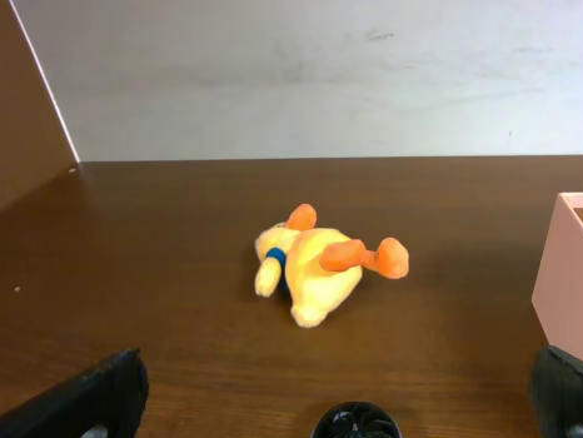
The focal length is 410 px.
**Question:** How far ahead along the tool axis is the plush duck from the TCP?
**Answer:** 0.20 m

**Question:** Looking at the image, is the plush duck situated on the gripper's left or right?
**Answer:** left

